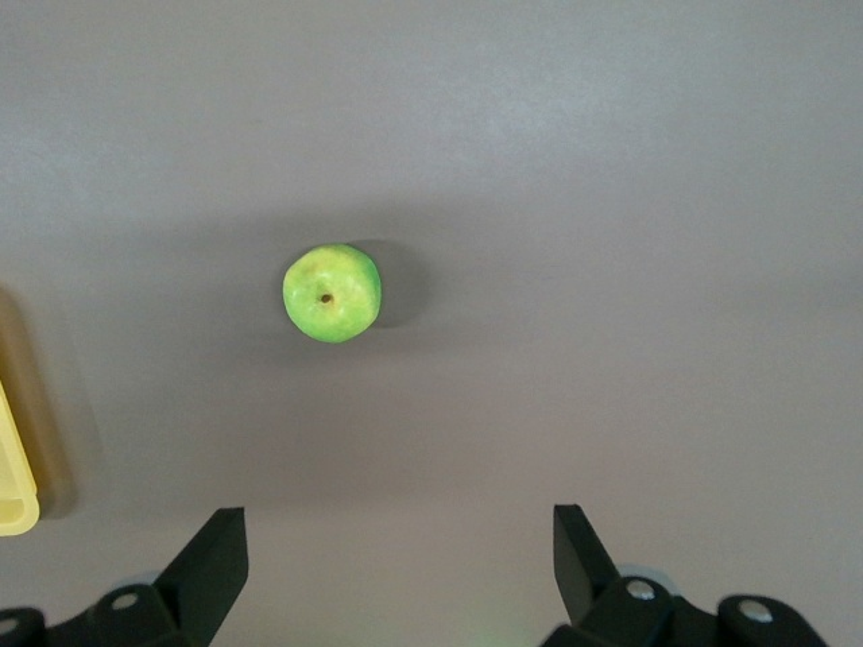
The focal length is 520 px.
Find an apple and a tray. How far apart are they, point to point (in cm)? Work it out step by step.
Apple: pixel (333, 291), depth ≈ 41.0 cm
Tray: pixel (15, 472), depth ≈ 50.2 cm
Gap across the image ≈ 36.9 cm
Depth gap = 50.2 − 41.0 = 9.2 cm
Total distance = √(gap across the image² + depth gap²) = √(36.9² + 9.2²) = 38.0 cm
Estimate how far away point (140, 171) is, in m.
0.447
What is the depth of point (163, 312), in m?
0.485
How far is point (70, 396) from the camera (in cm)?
51.3
